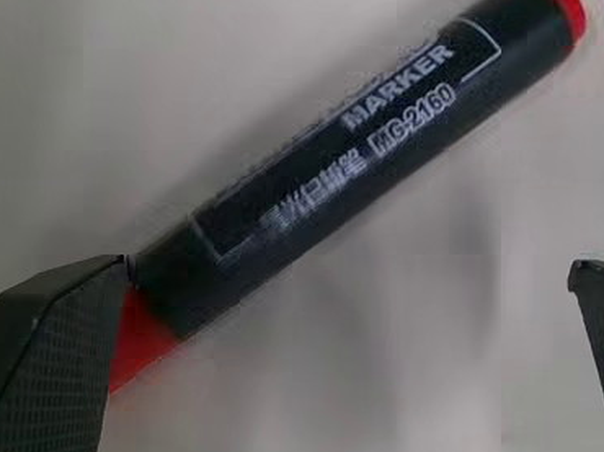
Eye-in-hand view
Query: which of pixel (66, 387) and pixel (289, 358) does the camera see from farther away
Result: Pixel (289, 358)
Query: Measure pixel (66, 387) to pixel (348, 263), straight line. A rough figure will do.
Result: 6 cm
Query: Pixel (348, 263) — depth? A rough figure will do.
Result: 13 cm
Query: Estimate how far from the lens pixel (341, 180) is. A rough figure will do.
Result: 12 cm
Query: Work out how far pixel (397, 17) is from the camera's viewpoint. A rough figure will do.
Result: 14 cm
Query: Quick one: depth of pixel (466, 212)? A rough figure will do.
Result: 13 cm
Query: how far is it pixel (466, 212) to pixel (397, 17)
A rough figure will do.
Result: 4 cm
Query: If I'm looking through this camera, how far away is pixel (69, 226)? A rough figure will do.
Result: 13 cm
